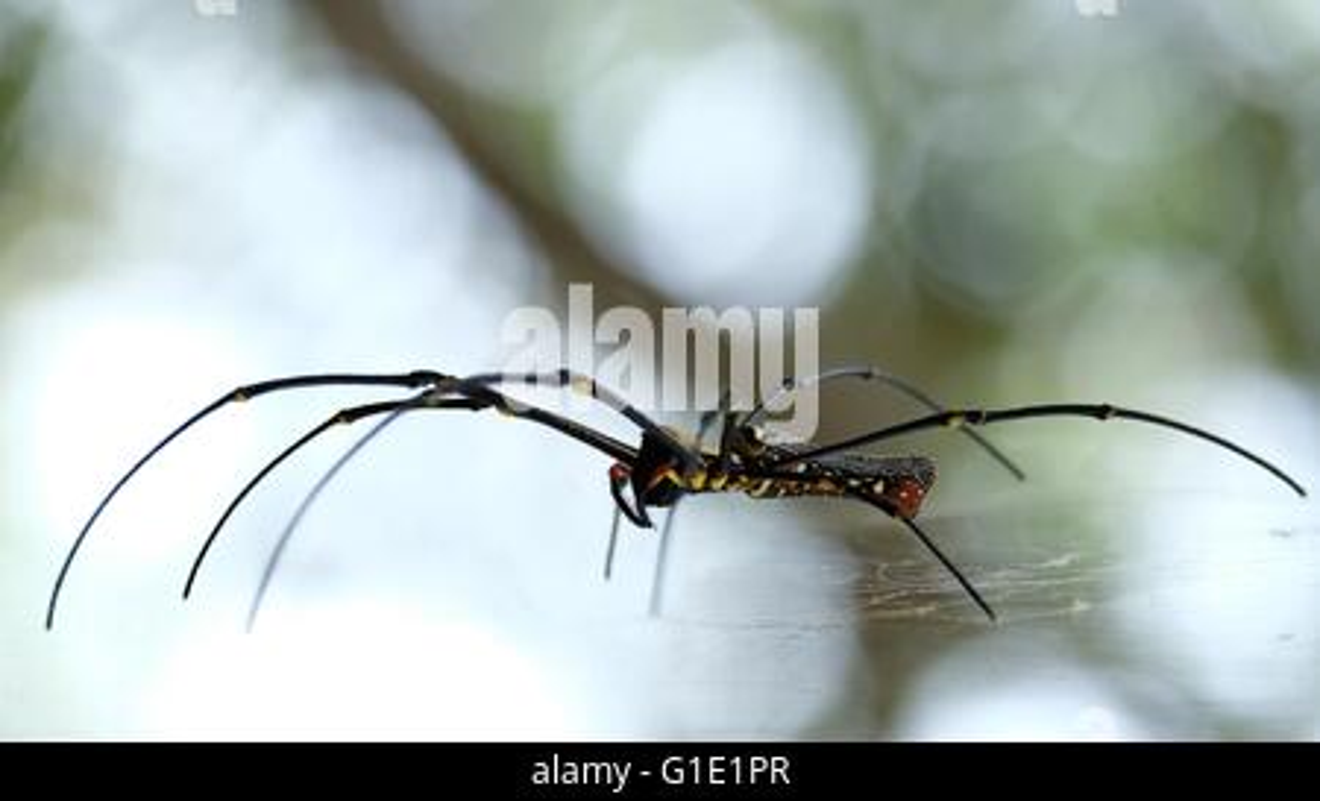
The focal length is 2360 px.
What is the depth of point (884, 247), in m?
0.400
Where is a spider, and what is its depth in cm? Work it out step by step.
Position in the image: (655, 456)
Edges: (101, 500), (1298, 482)
Span in pixels = sqrt((1298 - 101)^2 + (500 - 482)^2) = 1197 px
True span: about 14.5 cm
Depth = focal length * true span / span in pixels = 2360 * 14.5 / 1197 = 28.6 cm
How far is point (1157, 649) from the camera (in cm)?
31.5
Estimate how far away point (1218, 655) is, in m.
0.310
